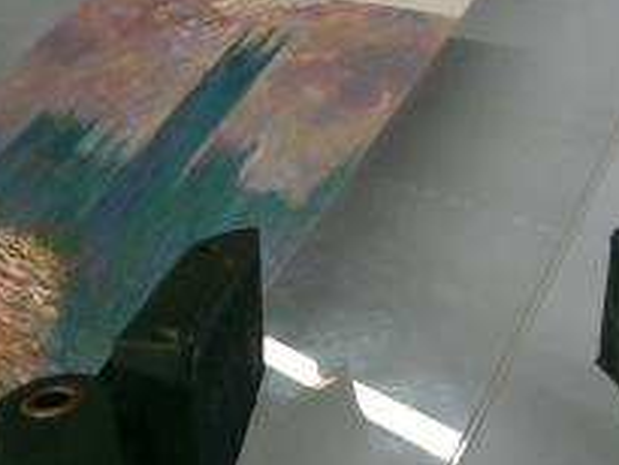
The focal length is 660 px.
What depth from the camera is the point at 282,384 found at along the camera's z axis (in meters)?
0.166

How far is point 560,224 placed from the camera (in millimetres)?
153

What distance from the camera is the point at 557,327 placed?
14.3 centimetres

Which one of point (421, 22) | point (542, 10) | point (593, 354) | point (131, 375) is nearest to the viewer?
point (131, 375)

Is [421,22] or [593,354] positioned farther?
[421,22]

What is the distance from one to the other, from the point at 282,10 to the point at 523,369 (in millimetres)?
114

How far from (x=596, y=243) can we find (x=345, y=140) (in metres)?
0.063

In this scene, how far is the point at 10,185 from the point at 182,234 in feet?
0.193

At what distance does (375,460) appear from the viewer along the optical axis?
0.483 feet

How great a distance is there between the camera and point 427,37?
6.12 inches

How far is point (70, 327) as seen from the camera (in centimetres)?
13.8

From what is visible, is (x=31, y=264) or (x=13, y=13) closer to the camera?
(x=31, y=264)

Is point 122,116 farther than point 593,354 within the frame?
Yes

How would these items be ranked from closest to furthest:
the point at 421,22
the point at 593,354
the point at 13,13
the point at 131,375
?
the point at 131,375 → the point at 593,354 → the point at 421,22 → the point at 13,13

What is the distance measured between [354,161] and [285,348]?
0.187 feet

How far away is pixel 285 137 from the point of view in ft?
0.494

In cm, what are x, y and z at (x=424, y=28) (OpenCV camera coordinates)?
(2.8, -5.0, 15.8)

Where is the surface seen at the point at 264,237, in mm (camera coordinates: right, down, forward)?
(-9, 1, 134)

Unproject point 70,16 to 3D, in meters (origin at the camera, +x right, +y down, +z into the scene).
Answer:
(-0.076, -0.070, 0.221)

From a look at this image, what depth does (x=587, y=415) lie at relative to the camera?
132mm

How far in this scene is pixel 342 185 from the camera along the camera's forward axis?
0.448 feet

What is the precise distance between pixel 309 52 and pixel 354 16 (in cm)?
1.6
